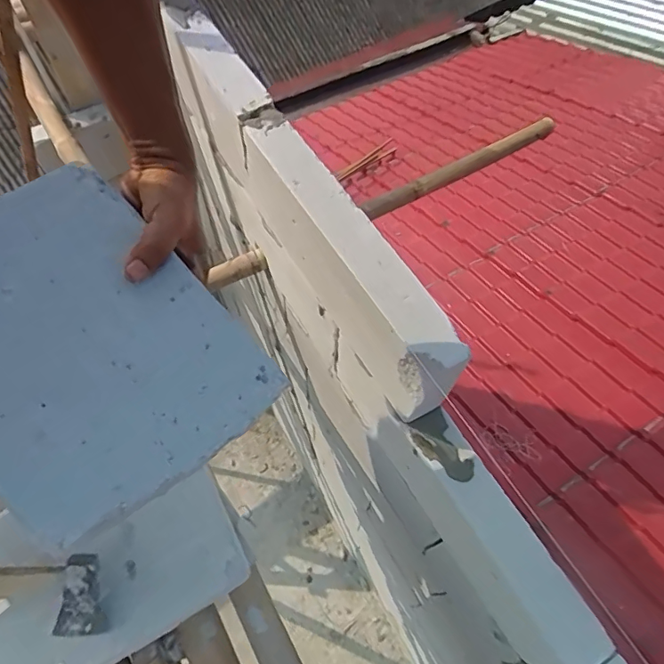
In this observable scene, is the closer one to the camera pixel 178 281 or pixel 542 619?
pixel 178 281

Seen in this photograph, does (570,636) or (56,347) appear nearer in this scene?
(56,347)

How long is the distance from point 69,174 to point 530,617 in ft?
2.494

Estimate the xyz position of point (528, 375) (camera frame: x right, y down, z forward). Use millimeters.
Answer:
(896, 197, 2271)

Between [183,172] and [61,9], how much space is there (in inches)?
5.36

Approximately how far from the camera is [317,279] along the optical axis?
0.849 metres

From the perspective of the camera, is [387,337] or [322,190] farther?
[322,190]

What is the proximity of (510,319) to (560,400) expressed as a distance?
1.596 feet

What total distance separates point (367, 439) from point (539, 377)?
1.500 m

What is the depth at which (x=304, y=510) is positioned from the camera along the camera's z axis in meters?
2.338

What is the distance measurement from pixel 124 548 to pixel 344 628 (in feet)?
6.109

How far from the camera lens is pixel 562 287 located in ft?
8.479

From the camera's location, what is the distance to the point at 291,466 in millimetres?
2428

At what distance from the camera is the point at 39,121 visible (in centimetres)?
126.2

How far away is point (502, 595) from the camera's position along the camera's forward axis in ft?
2.384

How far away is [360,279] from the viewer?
0.682 m

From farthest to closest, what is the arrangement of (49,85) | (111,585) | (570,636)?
1. (49,85)
2. (570,636)
3. (111,585)

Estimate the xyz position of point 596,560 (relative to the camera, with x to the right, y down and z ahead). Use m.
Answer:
(0.950, 0.819, 1.786)

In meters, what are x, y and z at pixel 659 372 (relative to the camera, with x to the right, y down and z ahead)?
(1.429, 0.176, 2.168)

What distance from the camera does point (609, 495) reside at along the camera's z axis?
1835 mm

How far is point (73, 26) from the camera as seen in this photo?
36.1 centimetres

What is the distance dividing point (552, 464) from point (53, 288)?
79.38 inches

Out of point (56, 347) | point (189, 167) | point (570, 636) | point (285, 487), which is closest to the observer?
point (56, 347)
